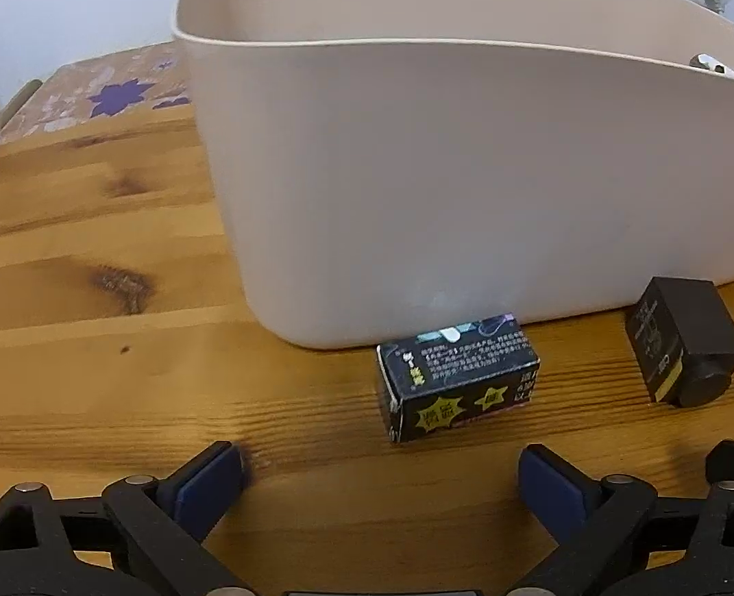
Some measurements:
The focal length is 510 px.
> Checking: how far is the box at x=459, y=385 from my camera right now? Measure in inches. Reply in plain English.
The distance between the lens and the box at x=459, y=385 is 6.1 in.
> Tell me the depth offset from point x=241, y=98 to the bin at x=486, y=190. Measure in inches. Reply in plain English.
The difference in camera distance, the bin at x=486, y=190 minus point x=241, y=98, is 1.0 in.
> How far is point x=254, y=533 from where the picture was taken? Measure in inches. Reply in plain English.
Point x=254, y=533 appears at a camera distance of 5.6 in.
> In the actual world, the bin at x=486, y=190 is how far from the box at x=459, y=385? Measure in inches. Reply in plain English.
The segment joining the bin at x=486, y=190 and the box at x=459, y=385 has a length of 2.4 in.
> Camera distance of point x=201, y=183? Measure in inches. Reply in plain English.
The camera sees point x=201, y=183 at a depth of 10.8 in.
